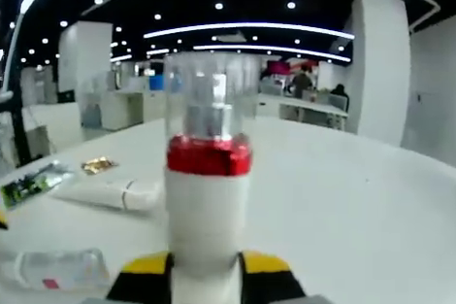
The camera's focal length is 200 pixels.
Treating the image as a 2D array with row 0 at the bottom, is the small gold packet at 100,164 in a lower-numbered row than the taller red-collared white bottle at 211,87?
yes
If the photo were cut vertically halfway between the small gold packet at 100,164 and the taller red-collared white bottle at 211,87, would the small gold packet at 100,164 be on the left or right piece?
left
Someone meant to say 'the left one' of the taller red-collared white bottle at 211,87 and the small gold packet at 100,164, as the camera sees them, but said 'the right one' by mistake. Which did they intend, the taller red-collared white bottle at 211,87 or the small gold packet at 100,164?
the small gold packet
